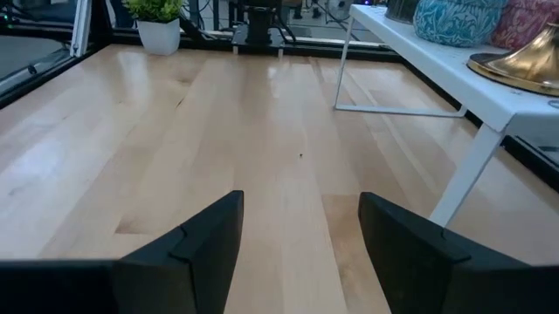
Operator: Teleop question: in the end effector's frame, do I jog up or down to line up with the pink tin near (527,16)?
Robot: In gripper coordinates, pointing straight at the pink tin near (527,16) requires the gripper to move up.
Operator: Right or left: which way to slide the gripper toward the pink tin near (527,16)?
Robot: Aligning the TCP with the pink tin near (527,16) requires a shift to the right.
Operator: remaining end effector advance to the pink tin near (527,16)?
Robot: The approach depth from the fingertips to the pink tin near (527,16) is about 14.4 cm.
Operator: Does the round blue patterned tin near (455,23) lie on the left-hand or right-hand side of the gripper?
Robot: In the photo, the round blue patterned tin near (455,23) is found to the right of the gripper.
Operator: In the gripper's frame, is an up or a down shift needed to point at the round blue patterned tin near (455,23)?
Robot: In the end effector's frame, pointing straight at the round blue patterned tin near (455,23) requires the gripper to move up.
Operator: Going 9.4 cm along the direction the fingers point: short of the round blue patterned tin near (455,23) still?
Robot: yes
